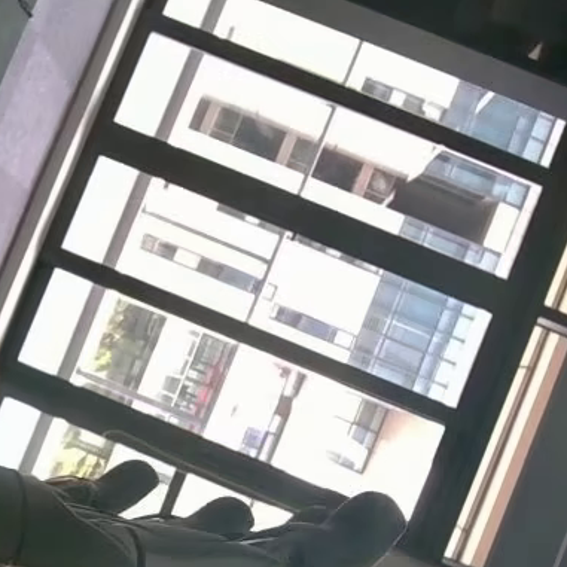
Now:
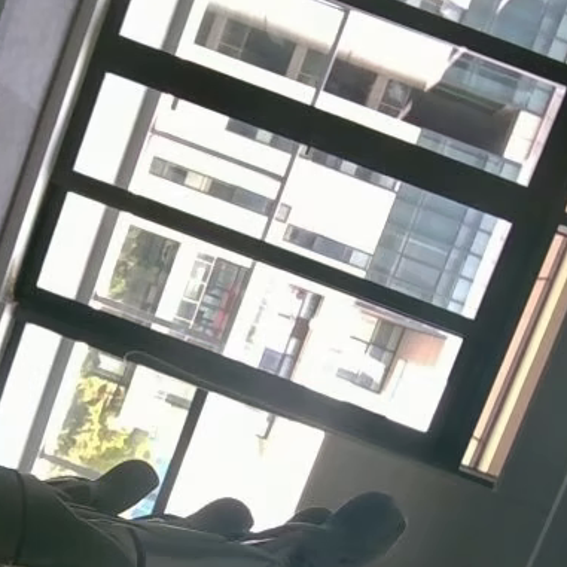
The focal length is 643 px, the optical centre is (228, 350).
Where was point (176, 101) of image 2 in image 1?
[167, 184]
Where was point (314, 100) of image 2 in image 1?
[301, 187]
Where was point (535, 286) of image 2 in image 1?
[516, 374]
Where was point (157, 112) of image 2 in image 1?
[148, 192]
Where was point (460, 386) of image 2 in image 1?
[444, 472]
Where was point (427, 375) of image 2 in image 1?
[410, 458]
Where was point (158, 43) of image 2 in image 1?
[152, 130]
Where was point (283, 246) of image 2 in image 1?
[267, 327]
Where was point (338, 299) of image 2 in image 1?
[322, 379]
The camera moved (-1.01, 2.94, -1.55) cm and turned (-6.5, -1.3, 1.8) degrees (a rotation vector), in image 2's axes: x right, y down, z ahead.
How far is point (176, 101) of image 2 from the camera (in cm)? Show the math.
In image 1: (167, 184)
Lens distortion: small
With the camera's turn undone = (167, 184) rotated by (6.5, 1.3, -1.8) degrees = (173, 106)
Disparity in y = 106 - 101 = 5 px, too small to triangulate
Estimated depth ≈ 260.2 cm
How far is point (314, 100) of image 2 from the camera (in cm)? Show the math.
In image 1: (301, 187)
Lens distortion: small
With the camera's turn undone = (301, 187) rotated by (6.5, 1.3, -1.8) degrees = (312, 104)
Disparity in y = 104 - 100 = 4 px, too small to triangulate
Estimated depth ≈ 253.1 cm
